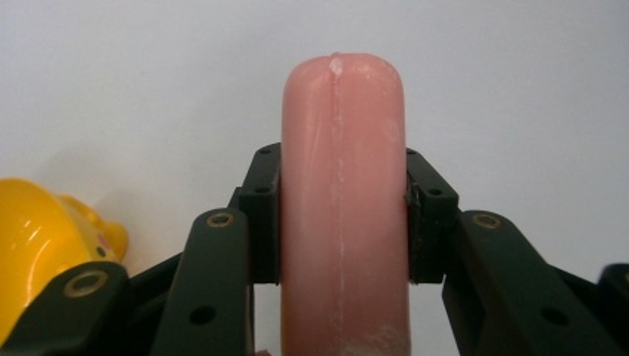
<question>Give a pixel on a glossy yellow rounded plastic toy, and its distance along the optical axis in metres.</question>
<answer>(45, 251), 0.173 meters</answer>
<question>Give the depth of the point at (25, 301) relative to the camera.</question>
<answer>Approximately 0.169 meters.</answer>
